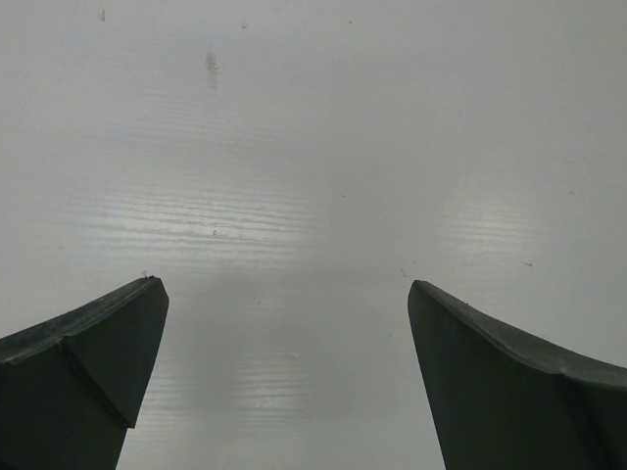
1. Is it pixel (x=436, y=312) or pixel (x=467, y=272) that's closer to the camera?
pixel (x=436, y=312)
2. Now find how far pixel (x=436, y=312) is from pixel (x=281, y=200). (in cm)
17.8
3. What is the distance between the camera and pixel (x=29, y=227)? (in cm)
25.1
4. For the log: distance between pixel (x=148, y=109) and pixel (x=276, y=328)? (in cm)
16.5
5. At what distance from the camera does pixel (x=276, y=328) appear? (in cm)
27.8
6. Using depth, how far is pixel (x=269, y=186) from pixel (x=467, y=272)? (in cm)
15.4
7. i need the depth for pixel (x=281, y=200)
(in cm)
28.4
